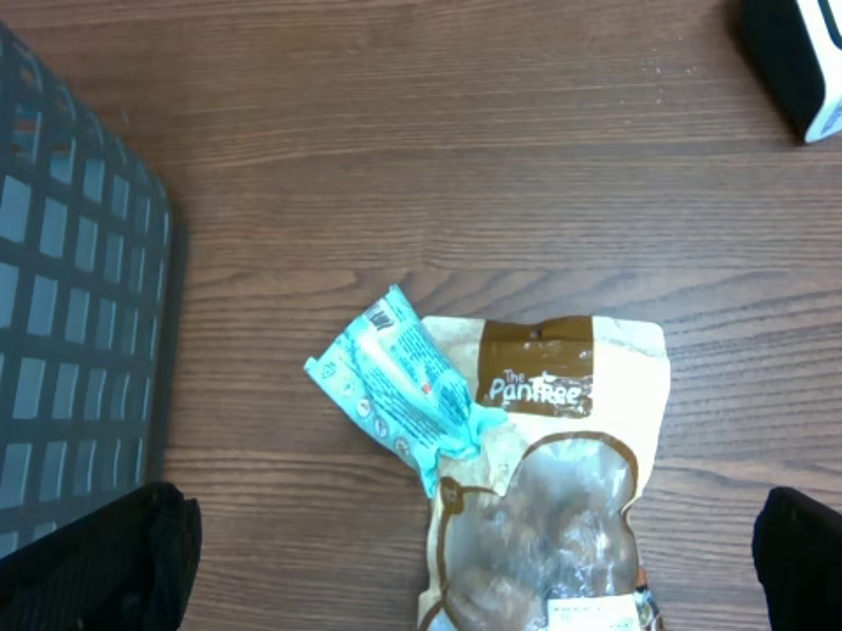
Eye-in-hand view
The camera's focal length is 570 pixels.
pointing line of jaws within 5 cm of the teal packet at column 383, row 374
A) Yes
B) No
B
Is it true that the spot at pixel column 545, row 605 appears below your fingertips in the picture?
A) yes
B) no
A
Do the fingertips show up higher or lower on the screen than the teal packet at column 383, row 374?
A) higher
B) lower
B
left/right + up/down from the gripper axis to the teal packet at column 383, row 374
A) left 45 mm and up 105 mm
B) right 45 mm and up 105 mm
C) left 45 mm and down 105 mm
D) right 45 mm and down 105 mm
C
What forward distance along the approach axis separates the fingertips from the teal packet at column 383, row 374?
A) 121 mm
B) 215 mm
B
